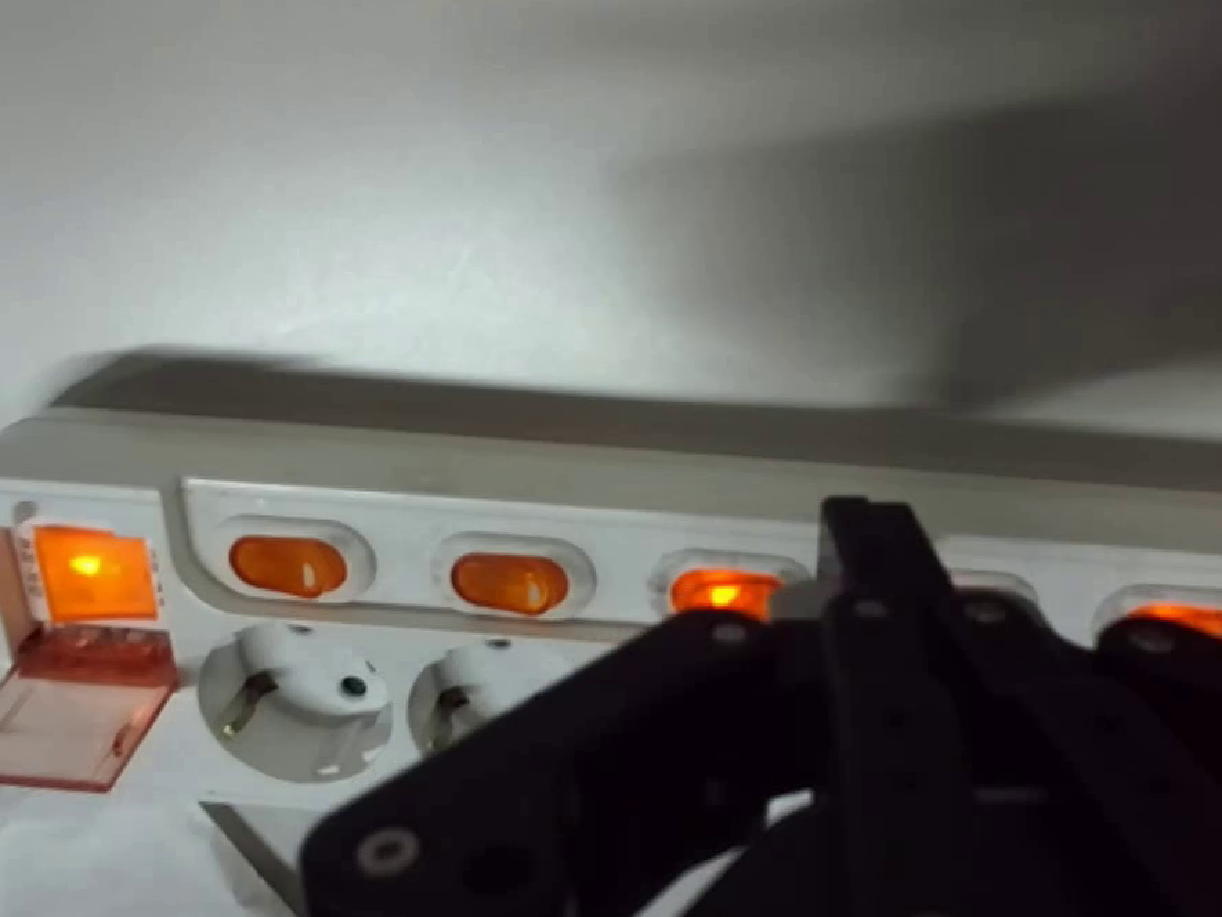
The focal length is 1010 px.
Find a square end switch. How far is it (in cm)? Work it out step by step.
Pixel: (94, 571)
Opposite edges: (33, 573), (154, 573)
Span in the image = 154 - 33 = 121 px
Real span ≈ 2.3 cm
Depth = focal length * real span / span in the image = 1010 * 2.3 / 121 = 19.2 cm
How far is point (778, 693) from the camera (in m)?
0.12
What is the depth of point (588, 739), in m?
0.10
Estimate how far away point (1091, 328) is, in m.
0.20
